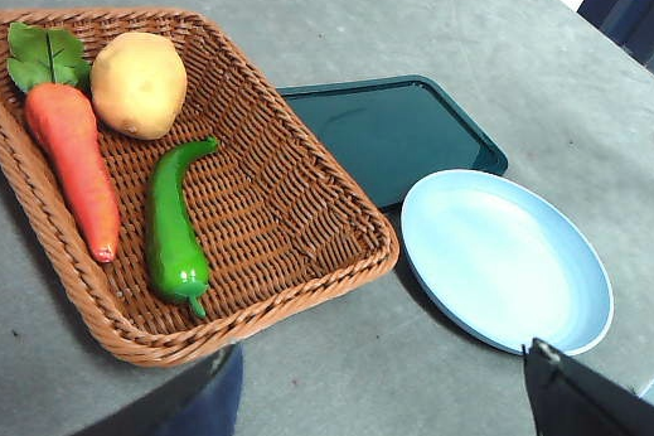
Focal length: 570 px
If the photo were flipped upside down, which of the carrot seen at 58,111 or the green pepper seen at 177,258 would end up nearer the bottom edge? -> the carrot
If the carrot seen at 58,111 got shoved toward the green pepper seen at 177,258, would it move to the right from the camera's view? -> yes
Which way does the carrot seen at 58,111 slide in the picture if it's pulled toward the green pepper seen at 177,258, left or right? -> right
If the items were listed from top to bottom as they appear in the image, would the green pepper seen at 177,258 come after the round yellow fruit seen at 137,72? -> yes
